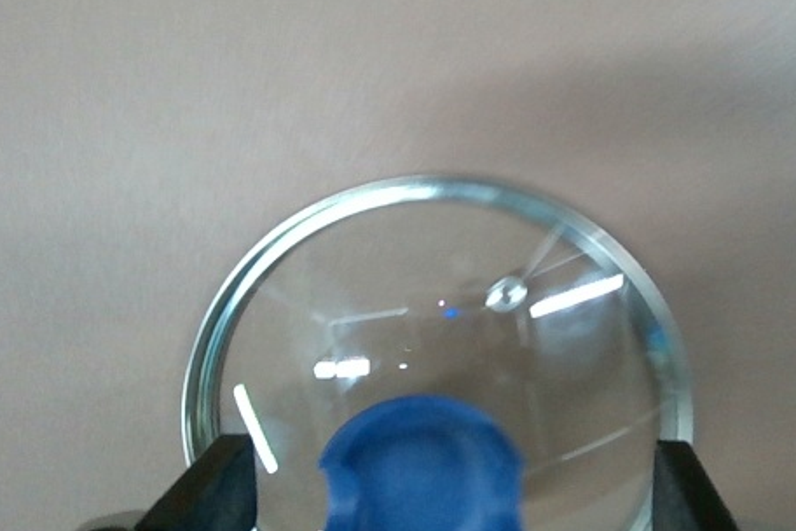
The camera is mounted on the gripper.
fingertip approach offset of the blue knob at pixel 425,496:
15 mm
